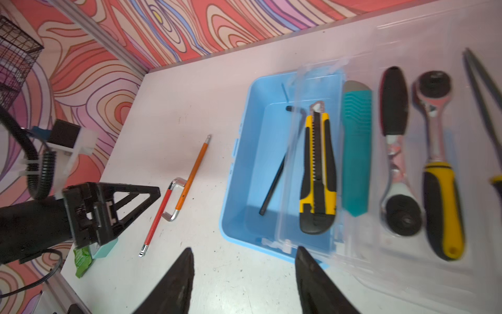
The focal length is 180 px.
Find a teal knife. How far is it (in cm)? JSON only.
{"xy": [354, 152], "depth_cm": 20.0}
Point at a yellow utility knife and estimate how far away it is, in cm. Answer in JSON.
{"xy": [318, 174], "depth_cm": 20.9}
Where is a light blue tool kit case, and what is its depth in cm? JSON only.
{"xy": [230, 190], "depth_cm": 28.1}
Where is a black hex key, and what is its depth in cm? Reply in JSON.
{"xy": [273, 185], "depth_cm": 31.4}
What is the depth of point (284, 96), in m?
0.352
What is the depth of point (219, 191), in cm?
37.2
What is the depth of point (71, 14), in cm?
56.2
